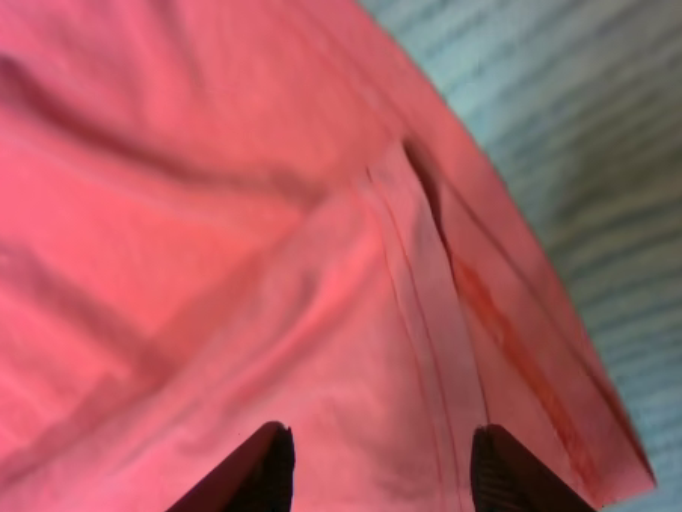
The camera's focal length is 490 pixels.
1. What distance along the pointing axis separates the jaws from the red cloth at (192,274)?
Options: 4.2 centimeters | 9.1 centimeters | 13.4 centimeters | 6.2 centimeters
9.1 centimeters
2. Which side would I find the red cloth on relative to my fingers, left or right?
Options: left | right
left
